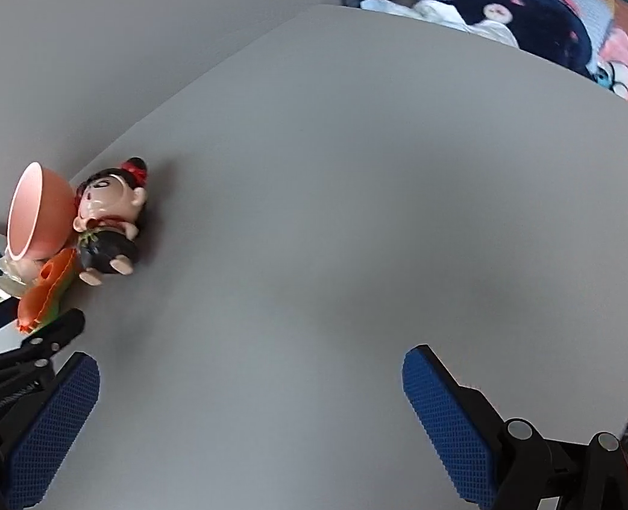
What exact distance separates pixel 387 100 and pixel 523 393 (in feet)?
0.795

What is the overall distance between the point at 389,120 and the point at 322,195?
91 millimetres

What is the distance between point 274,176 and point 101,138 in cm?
22.7

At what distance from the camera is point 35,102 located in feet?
0.881

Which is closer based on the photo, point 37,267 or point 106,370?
point 106,370

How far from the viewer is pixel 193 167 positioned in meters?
0.296

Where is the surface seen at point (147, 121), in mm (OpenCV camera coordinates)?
(-180, -150, 362)

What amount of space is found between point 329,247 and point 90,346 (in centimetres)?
17.7

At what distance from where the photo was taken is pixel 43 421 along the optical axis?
0.208 feet

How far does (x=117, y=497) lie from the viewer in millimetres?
158

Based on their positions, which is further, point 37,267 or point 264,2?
point 264,2

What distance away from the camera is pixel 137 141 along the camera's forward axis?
0.343 metres

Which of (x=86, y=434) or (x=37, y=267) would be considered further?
(x=37, y=267)

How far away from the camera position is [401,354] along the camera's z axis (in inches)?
7.18

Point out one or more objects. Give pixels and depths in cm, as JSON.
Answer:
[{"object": "orange toy", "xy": [44, 289], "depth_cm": 22.3}]

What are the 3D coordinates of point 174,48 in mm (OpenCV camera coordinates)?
(-148, -234, 348)

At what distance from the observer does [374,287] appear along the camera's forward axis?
205 millimetres

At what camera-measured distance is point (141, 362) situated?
206mm
